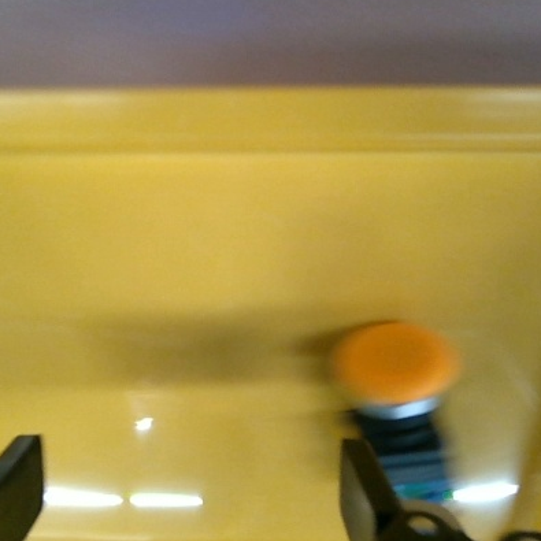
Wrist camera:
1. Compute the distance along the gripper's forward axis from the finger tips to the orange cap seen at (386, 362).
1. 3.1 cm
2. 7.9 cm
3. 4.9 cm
1
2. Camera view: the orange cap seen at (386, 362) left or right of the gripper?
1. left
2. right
2
